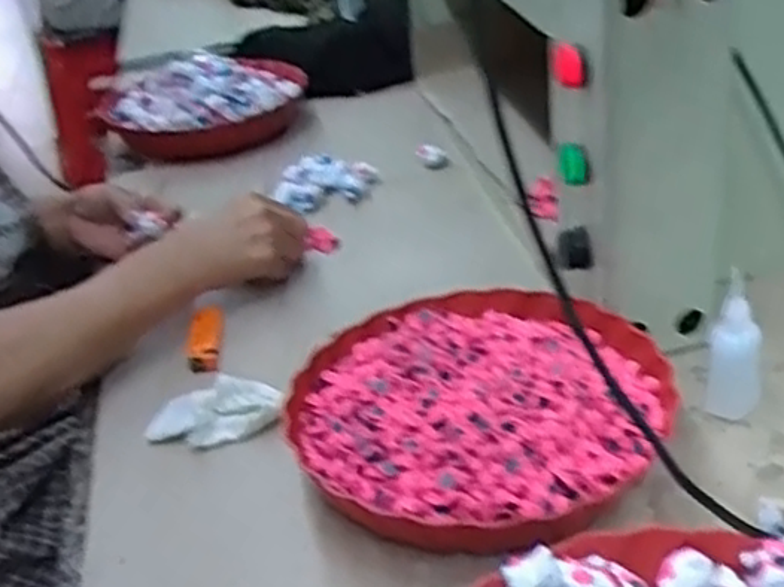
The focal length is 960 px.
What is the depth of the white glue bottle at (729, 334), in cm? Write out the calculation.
Edge pixels: (735, 266), (724, 419)
Physical size ≈ 10.0 cm
Size in pixels = √((735 - 724)² + (419 - 266)²) = 153 px
Depth = focal length · physical size / size in pixels = 960 · 10.0 / 153 = 62.7 cm
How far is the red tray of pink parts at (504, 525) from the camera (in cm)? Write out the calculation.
Edge pixels: (285, 407), (678, 407)
Physical size ≈ 25.6 cm
Size in pixels = 678 - 285 = 393 px
Depth = focal length · physical size / size in pixels = 960 · 25.6 / 393 = 62.5 cm
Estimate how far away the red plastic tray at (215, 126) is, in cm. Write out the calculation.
Edge pixels: (94, 115), (308, 82)
Physical size ≈ 27.6 cm
Size in pixels = √((308 - 94)² + (115 - 82)²) = 217 px
Depth = focal length · physical size / size in pixels = 960 · 27.6 / 217 = 122.1 cm
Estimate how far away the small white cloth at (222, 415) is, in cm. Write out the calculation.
Edge pixels: (151, 442), (262, 382)
Physical size ≈ 9.0 cm
Size in pixels = √((262 - 151)² + (442 - 382)²) = 126 px
Depth = focal length · physical size / size in pixels = 960 · 9.0 / 126 = 68.6 cm
